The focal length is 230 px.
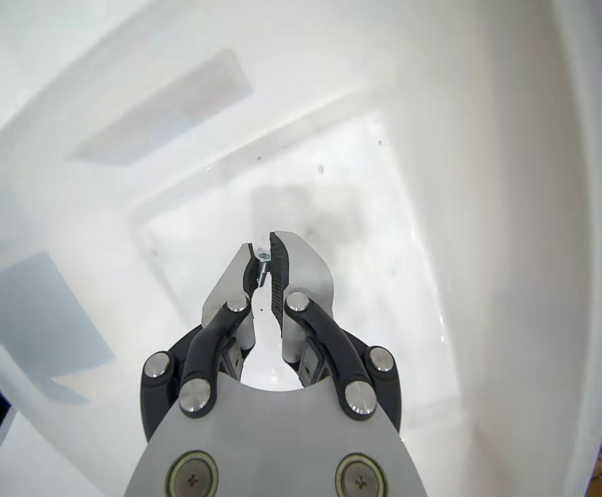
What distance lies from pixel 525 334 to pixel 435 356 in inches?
2.90

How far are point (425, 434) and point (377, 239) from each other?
195 millimetres

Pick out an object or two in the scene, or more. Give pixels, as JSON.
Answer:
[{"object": "small silver bolt", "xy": [262, 266]}, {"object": "clear plastic bin", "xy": [424, 225]}]

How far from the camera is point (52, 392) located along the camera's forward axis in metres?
0.21

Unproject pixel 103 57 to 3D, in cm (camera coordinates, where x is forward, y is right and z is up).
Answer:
(12.1, -10.4, 11.1)

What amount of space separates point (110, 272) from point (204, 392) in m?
0.15

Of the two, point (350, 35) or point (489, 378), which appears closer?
point (350, 35)

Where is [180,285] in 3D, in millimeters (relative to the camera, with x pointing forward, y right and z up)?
(165, -75, -27)

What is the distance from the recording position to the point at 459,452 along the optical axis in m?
0.20

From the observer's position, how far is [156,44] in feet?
0.39

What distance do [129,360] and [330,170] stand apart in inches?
8.53

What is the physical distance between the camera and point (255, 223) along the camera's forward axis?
0.15m

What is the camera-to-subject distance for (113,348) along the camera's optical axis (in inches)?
7.32

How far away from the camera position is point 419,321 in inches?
6.46

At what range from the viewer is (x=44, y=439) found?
0.23m

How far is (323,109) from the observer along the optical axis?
126mm

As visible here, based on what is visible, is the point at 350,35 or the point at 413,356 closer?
the point at 350,35

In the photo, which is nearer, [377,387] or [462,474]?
[377,387]
